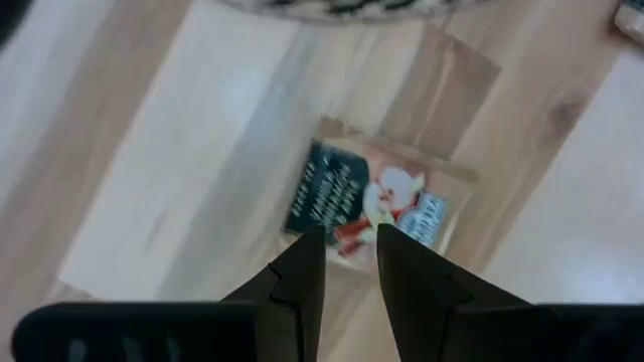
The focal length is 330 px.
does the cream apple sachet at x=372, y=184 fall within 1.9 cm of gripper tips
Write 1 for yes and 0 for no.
0
